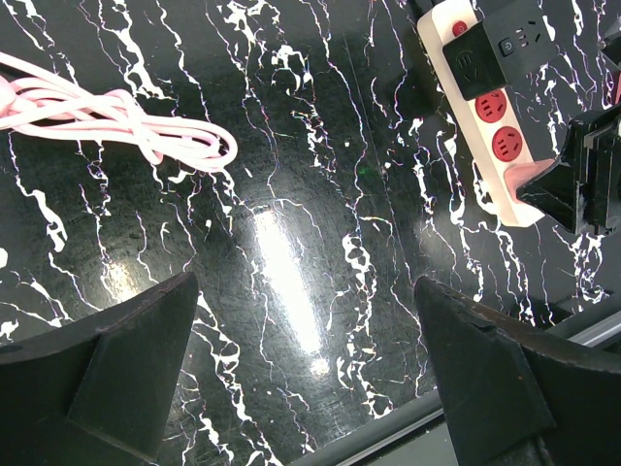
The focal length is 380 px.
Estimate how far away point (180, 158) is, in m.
0.299
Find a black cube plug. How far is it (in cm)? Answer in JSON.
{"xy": [507, 46], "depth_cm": 31.7}
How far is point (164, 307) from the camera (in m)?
0.117
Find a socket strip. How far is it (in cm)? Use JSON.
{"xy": [439, 26], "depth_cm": 36.5}
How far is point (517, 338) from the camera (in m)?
0.086
